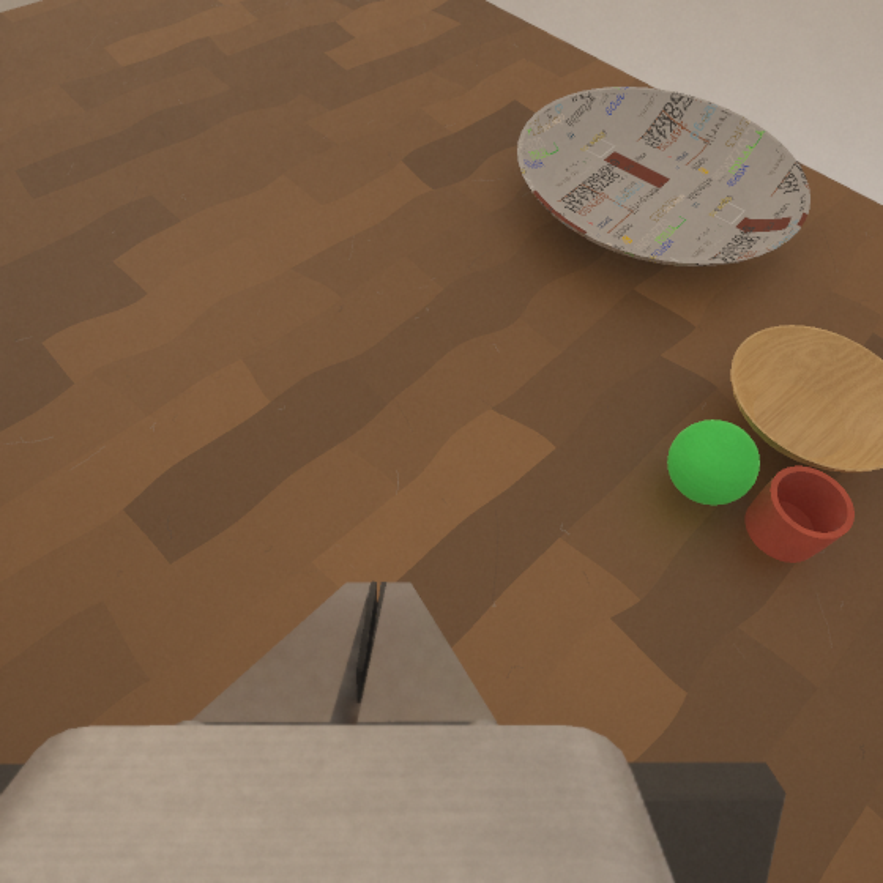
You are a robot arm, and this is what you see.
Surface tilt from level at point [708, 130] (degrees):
35
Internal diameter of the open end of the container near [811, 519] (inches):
1.2
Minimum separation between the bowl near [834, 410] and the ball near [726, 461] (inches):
0.3
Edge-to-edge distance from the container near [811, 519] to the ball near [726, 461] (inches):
0.2
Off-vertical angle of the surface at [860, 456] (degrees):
46
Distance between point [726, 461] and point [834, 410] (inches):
4.2
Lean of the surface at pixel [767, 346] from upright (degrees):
37
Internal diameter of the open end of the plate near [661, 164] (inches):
7.2
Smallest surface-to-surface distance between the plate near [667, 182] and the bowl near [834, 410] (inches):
2.1
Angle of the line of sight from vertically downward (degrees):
34
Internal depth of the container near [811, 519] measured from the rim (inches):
1.0
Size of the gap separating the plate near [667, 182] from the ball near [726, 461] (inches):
4.4
